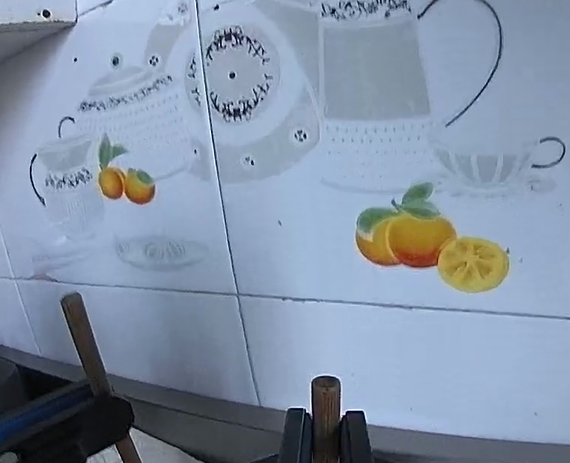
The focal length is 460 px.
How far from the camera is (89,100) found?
0.36m

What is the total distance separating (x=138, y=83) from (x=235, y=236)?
14.4 centimetres

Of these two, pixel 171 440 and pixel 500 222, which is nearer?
pixel 500 222

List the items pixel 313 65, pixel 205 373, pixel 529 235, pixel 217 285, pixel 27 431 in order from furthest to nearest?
pixel 205 373 → pixel 217 285 → pixel 313 65 → pixel 529 235 → pixel 27 431

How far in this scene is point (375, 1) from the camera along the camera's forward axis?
0.818 ft

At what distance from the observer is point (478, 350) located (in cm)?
28.8

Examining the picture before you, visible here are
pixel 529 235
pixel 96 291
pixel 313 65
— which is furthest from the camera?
pixel 96 291

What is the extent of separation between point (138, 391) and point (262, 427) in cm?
14.9

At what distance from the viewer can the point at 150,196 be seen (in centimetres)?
36.4

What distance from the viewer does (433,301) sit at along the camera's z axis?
29.1cm

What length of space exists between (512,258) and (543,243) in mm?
22

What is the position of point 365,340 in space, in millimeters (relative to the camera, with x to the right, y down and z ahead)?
(58, 78, 323)

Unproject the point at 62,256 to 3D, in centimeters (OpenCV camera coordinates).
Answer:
(-23.1, 1.9, 43.9)

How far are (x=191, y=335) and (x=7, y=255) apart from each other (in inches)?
11.17

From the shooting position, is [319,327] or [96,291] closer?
[319,327]

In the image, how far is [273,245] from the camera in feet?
1.08

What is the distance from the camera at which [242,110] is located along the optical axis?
30.7cm

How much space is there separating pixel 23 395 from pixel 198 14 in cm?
42.1

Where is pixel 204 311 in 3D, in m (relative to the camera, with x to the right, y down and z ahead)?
(-0.068, 0.066, 0.378)

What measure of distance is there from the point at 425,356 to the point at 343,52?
0.699 ft

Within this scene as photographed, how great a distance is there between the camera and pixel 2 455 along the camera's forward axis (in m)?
0.11

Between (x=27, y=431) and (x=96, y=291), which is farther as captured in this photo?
(x=96, y=291)

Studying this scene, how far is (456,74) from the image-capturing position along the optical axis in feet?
0.80
